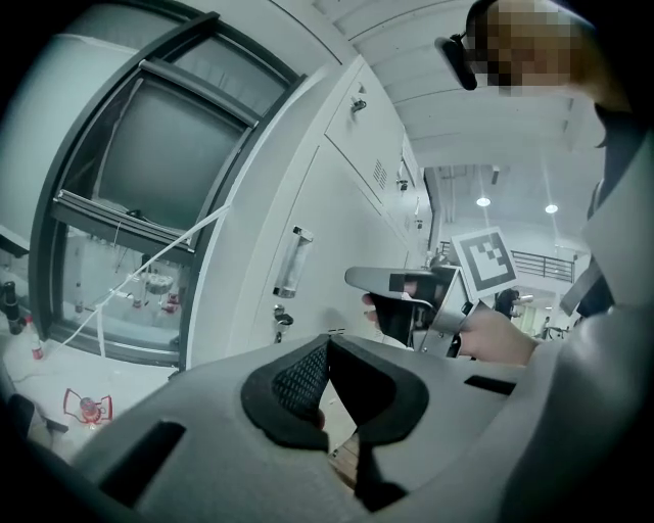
> From this vantage point, how far off is the spot at pixel x=393, y=232? Give it in centimetres.
50.3
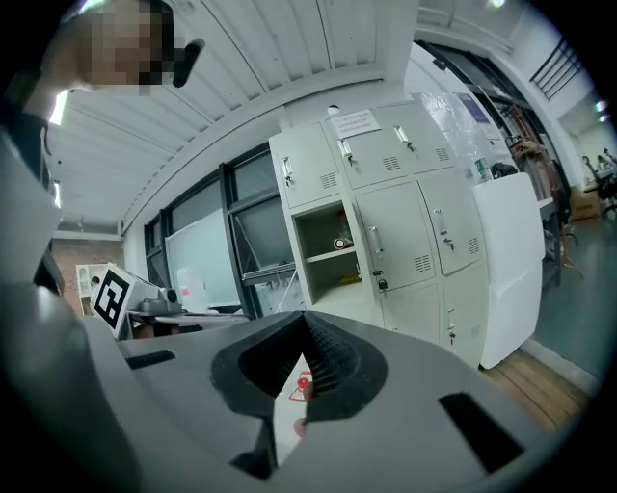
> From this vantage point, how far off is the spot at pixel x=275, y=207? Give it in centimetres.
156.4
